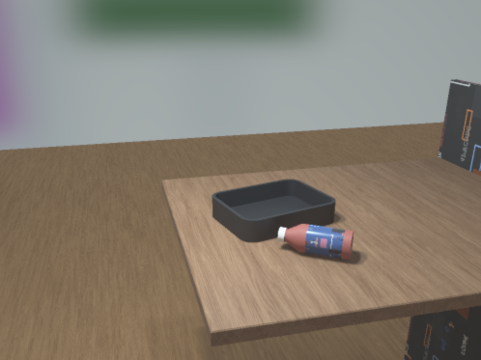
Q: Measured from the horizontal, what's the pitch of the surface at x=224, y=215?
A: 90 degrees.
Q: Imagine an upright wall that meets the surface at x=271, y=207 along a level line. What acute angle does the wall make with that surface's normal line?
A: 0 degrees.
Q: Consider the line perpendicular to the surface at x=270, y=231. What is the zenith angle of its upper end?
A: 90 degrees.
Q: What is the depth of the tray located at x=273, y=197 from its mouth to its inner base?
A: 4.4 cm.
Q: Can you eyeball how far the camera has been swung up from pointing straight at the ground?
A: 70 degrees.
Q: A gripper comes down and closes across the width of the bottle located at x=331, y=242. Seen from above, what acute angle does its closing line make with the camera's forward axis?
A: 19 degrees.
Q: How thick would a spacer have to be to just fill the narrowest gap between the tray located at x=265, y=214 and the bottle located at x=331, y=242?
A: 2.8 cm.
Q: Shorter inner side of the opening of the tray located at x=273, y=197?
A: 17.4 cm.
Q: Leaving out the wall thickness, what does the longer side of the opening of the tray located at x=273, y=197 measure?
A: 23.3 cm.
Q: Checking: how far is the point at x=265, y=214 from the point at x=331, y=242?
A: 24.3 cm.
